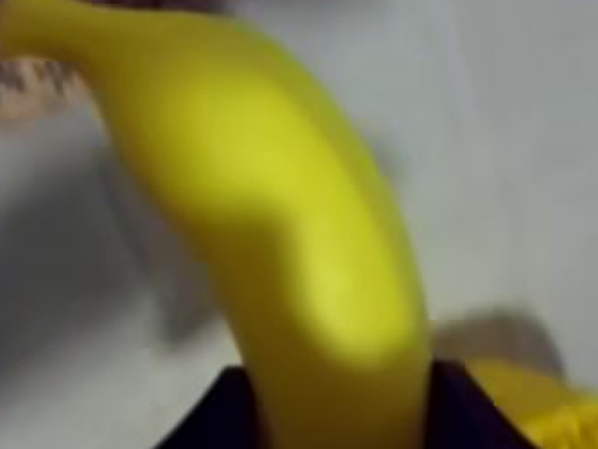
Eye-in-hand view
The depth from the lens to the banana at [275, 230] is 105mm.
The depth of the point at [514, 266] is 355mm.
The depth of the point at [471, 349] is 358mm.
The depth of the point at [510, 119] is 337mm.
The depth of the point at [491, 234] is 347mm.
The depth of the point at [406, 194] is 328mm.
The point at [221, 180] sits 105mm from the camera.
